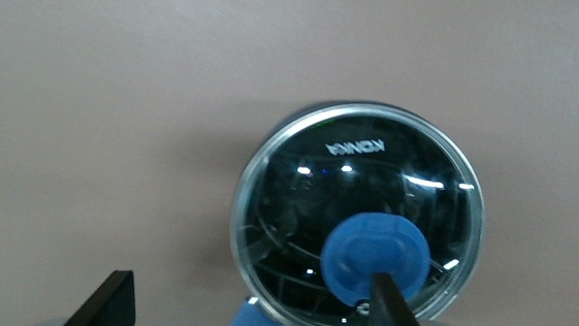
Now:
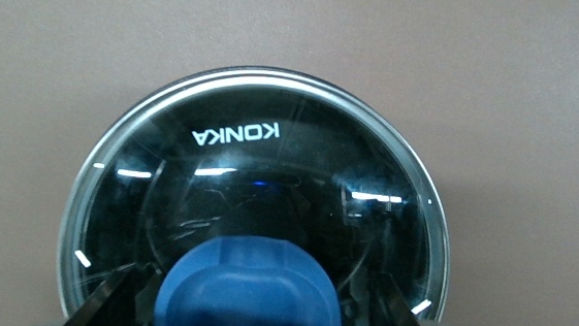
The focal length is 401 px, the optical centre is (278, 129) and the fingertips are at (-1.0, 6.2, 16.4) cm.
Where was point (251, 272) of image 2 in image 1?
[379, 234]
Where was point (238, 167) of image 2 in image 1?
[357, 168]
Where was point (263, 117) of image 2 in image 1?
[372, 136]
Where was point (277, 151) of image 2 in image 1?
[382, 159]
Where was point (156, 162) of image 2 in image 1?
[301, 164]
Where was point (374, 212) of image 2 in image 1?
[440, 197]
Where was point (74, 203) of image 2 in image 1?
[246, 186]
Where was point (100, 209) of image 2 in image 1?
[264, 193]
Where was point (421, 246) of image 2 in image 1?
[467, 216]
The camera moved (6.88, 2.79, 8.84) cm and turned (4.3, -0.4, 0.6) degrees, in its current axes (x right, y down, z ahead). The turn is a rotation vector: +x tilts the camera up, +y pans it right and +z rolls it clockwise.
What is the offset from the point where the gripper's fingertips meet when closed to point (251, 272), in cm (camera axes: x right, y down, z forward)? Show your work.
Same point in image 1: (379, 234)
Lens distortion: small
Without the rotation = (379, 234) rotated by (-4.3, 0.4, -0.6) degrees = (386, 266)
Shift in x = 386 - 251 = 135 px
Pixels from centre = 386 - 278 = 108 px
Depth = (focal length * move right - pixels from centre * move ahead) / shift = (401 * 6.88 - 108 * 8.84) / 135 = (2758.88 - 954.72) / 135 = 1804.16 / 135 = 13.4 cm
Right of the camera = (x - centre x) * depth / focal length = (251 - 278) * 13.4 / 401 = -0.9 cm
Down from the camera = (y - centre y) * depth / focal length = (272 - 129) * 13.4 / 401 = 4.8 cm
From the fingertips = (right, down, depth) - fingertips = (-0.9, 4.8, 13.4) - (-1.0, 6.2, 16.4) = (0.1, -1.4, -3.0) cm
Would the fingertips close on that exact spot? maybe
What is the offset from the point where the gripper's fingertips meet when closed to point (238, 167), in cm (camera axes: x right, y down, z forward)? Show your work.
Same point in image 1: (357, 168)
Lens distortion: small
Without the rotation = (357, 168) rotated by (-4.3, 0.4, -0.6) degrees = (361, 198)
Shift in x = 361 - 238 = 123 px
Pixels from centre = 361 - 278 = 83 px
Depth = (focal length * move right - pixels from centre * move ahead) / shift = (401 * 6.88 - 83 * 8.84) / 123 = (2758.88 - 733.72) / 123 = 2025.16 / 123 = 16.5 cm
Right of the camera = (x - centre x) * depth / focal length = (238 - 278) * 16.5 / 401 = -1.6 cm
Down from the camera = (y - centre y) * depth / focal length = (167 - 129) * 16.5 / 401 = 1.6 cm
From the fingertips = (right, down, depth) - fingertips = (-1.6, 1.6, 16.5) - (-1.0, 6.2, 16.4) = (-0.6, -4.6, 0.1) cm
Would the fingertips close on that exact spot? no
